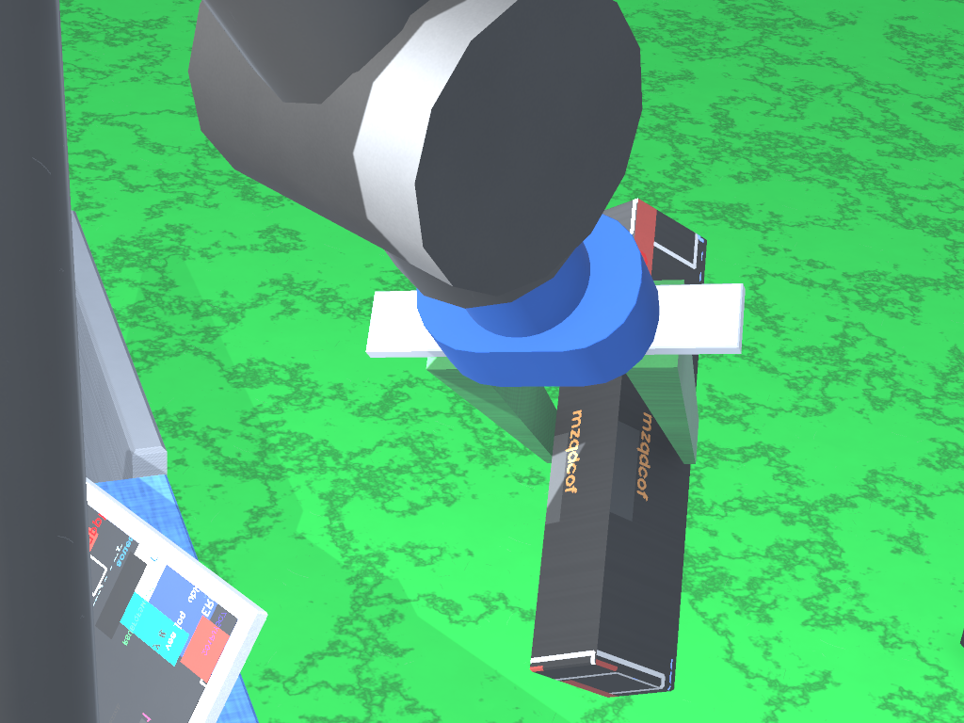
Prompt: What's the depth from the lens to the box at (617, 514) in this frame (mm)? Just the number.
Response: 672

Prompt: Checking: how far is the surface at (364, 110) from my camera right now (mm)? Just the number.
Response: 435

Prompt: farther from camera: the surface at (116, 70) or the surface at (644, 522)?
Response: surface at (116, 70)

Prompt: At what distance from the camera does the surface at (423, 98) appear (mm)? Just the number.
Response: 422

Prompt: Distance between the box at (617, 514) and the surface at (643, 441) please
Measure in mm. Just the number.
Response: 35

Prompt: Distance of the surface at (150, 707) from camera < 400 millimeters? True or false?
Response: false

